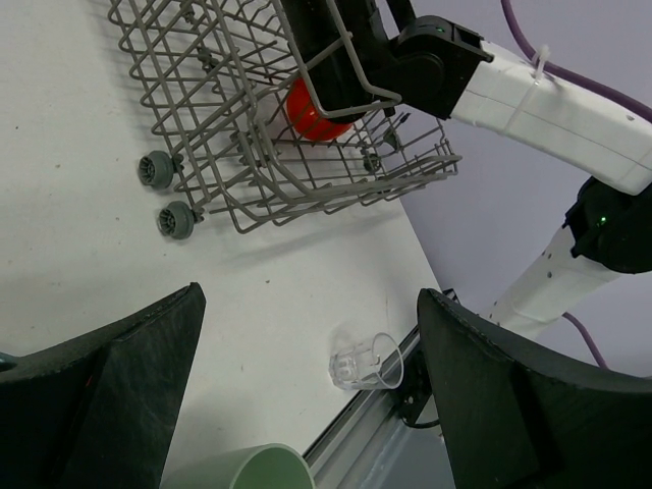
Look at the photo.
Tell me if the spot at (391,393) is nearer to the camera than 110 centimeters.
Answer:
yes
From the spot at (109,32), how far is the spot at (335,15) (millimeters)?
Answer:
about 255 millimeters
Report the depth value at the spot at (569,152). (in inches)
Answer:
about 13.5 inches
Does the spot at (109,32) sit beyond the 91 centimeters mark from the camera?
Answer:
no
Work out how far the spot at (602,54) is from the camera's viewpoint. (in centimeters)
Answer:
about 64.8 centimeters
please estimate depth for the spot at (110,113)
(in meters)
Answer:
about 0.370 meters
